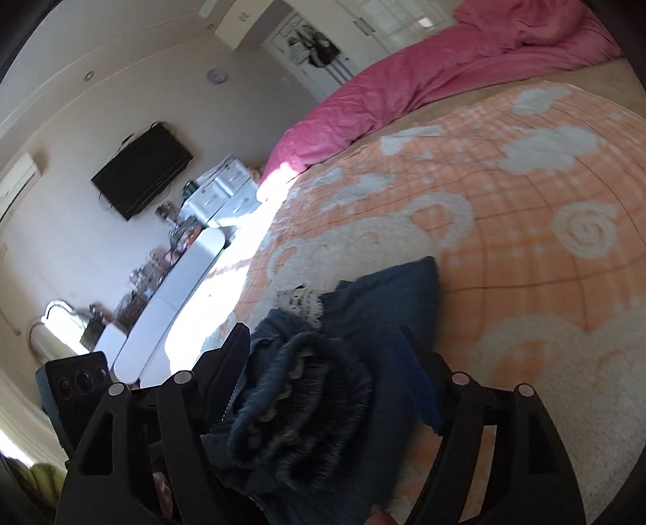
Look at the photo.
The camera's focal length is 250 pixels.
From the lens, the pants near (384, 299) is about 0.17 metres away.
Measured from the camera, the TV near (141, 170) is 1.43 metres away.
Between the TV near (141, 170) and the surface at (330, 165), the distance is 1.62 metres.
